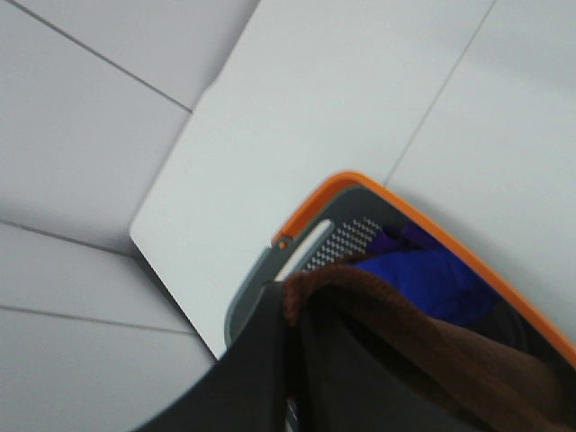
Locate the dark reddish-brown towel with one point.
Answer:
(423,337)

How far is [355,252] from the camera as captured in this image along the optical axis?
609 millimetres

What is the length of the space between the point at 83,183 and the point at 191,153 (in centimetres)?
25.7

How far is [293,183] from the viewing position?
81.4cm

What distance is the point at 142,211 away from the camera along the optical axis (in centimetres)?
111.7

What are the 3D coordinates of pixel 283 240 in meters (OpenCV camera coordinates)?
(-0.004, 0.055, 0.552)

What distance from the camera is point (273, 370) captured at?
0.250 ft

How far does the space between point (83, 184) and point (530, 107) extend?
92.0 cm

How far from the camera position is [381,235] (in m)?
0.595

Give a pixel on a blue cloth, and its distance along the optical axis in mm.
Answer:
(427, 274), 541 mm

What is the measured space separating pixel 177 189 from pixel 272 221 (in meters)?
0.333

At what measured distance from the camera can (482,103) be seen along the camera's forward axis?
628 mm

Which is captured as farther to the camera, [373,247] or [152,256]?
[152,256]

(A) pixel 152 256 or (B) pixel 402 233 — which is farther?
(A) pixel 152 256

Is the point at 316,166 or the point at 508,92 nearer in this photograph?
the point at 508,92

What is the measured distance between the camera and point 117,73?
3.230 feet

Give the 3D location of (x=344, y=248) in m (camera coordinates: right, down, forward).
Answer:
(0.078, 0.071, 0.597)

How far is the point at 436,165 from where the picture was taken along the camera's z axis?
644 millimetres

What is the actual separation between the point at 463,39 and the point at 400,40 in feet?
0.366
